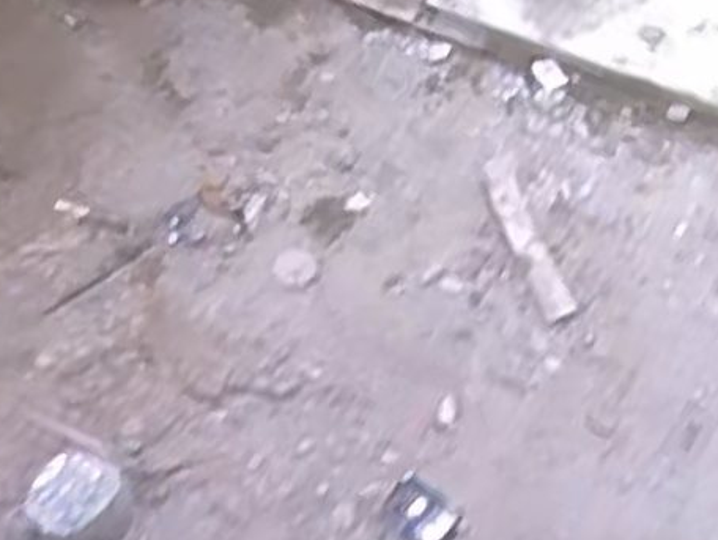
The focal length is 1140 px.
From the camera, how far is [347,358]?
167.2cm

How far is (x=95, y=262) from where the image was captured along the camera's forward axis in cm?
180.8

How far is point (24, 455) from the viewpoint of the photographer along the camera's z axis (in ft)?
5.413

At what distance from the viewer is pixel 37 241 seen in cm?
184.5

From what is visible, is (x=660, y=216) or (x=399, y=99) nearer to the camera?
(x=660, y=216)

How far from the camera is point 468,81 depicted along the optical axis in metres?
1.935

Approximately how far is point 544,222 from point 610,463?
0.419 metres

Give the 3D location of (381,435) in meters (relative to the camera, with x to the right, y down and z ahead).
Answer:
(0.033, 0.232, 1.602)

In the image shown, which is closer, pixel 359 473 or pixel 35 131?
pixel 359 473

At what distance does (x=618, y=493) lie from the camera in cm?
150.7

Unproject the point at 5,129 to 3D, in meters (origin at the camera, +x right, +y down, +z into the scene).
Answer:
(-0.571, -0.227, 1.952)

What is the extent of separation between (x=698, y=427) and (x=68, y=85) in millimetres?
1163

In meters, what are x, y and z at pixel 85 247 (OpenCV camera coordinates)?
(-0.417, -0.033, 1.822)

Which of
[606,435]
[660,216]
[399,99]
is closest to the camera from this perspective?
[606,435]

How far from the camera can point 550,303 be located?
1.693 meters

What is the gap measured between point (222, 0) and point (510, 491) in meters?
1.060

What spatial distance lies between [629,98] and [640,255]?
301mm

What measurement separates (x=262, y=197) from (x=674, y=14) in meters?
0.763

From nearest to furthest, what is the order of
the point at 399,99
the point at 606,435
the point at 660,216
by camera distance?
the point at 606,435 < the point at 660,216 < the point at 399,99

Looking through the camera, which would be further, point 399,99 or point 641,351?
point 399,99

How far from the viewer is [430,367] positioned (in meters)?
1.651

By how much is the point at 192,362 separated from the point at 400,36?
0.685 metres

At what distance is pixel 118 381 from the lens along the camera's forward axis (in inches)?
66.63
